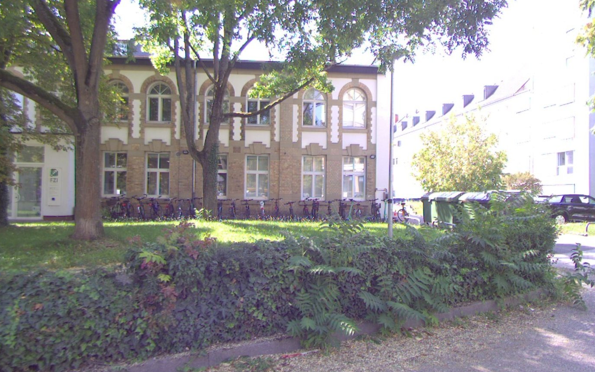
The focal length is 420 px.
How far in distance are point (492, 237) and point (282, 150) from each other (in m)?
16.7

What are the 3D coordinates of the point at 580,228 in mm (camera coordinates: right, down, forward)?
(10408, 1480, 15385)

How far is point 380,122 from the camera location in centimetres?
2193

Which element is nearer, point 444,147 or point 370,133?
point 370,133

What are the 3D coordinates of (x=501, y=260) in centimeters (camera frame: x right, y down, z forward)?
(263, 92, 541)

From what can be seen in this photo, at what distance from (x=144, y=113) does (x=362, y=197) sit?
11.9m

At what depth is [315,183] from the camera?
22.6m

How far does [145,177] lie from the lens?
2166 cm

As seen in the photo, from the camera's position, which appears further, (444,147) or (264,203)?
(444,147)

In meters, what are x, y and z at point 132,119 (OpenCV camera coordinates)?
(-8.21, -3.18, 21.35)

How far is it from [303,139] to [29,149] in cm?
1343

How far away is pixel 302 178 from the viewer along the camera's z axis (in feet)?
74.0

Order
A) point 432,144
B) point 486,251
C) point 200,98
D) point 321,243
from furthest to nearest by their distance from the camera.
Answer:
point 432,144
point 200,98
point 486,251
point 321,243

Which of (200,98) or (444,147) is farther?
(444,147)

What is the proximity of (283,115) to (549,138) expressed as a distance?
3387 cm

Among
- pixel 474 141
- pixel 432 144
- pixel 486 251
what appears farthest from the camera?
pixel 432 144

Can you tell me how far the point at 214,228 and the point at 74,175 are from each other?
453 cm

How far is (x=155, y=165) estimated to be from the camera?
21.6 metres

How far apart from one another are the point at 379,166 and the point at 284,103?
581cm

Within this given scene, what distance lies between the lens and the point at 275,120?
21.8m

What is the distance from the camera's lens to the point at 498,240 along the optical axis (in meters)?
5.47

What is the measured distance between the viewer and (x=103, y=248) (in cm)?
814

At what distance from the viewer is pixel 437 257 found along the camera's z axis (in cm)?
522
